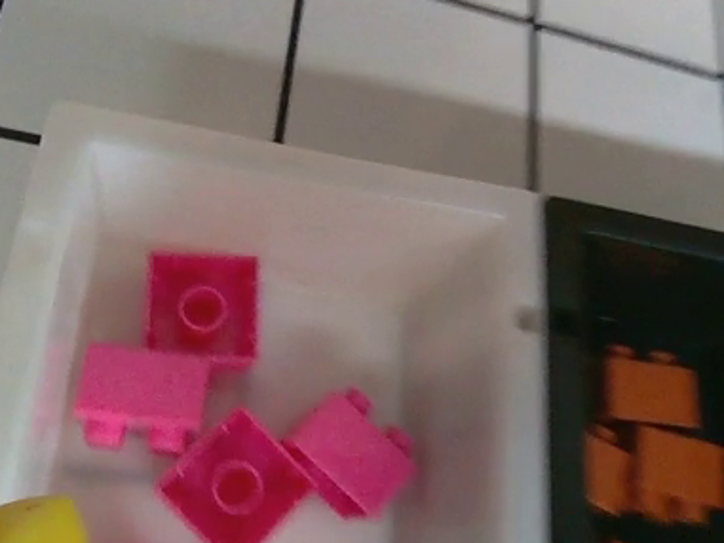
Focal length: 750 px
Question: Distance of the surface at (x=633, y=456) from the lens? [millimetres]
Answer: The camera is 231 mm from the surface at (x=633, y=456).

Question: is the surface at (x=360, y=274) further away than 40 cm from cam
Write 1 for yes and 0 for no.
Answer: 0

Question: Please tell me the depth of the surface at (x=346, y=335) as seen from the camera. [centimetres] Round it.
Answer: Roughly 25 cm from the viewpoint.

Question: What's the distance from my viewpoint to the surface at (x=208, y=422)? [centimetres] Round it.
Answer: Roughly 23 cm from the viewpoint.

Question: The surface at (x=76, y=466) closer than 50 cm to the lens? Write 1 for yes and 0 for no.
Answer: 1

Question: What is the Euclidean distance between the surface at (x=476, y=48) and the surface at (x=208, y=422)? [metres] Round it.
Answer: Just about 0.18 m.

